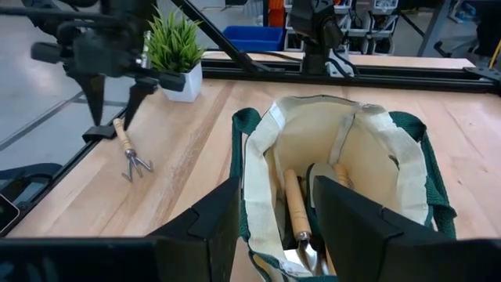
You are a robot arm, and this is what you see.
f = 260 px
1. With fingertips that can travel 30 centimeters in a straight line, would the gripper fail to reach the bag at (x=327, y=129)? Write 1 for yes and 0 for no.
0
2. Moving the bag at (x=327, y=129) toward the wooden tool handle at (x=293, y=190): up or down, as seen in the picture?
down
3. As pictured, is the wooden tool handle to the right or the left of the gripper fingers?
right
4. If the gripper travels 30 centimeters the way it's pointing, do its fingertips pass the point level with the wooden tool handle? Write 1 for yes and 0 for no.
1
